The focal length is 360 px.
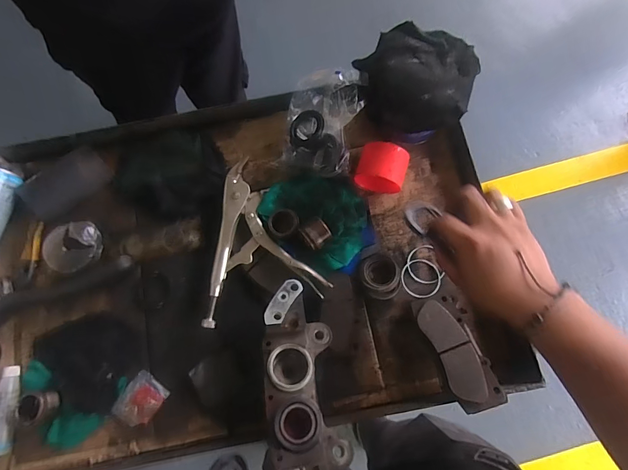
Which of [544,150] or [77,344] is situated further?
[544,150]

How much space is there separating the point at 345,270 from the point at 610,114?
60.94 inches

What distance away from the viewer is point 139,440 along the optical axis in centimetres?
46.5

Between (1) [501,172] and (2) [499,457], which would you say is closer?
(2) [499,457]

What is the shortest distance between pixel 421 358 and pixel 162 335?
348mm

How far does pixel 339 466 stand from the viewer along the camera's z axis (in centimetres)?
38.6

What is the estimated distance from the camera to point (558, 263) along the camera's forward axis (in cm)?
128.9

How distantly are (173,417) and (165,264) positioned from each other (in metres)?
0.201

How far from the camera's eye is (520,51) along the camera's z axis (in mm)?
1483

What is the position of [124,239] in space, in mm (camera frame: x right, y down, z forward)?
(-269, 6, 515)

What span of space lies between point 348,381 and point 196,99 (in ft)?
2.729

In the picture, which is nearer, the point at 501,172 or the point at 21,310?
the point at 21,310

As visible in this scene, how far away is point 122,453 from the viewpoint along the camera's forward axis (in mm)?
461

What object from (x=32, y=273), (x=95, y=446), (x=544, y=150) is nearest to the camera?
(x=95, y=446)

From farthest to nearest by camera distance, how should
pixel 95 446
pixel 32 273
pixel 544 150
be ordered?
pixel 544 150, pixel 32 273, pixel 95 446

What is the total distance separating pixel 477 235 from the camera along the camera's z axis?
0.344 metres

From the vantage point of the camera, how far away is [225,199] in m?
0.515

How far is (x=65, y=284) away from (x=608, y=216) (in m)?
1.651

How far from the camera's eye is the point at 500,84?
1448mm

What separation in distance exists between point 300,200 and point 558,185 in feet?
4.213

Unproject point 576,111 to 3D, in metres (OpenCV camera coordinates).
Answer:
(1.034, -0.487, 1.429)

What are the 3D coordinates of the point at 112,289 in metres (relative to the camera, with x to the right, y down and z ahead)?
(-0.278, 0.075, 0.500)

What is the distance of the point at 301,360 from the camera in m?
0.459
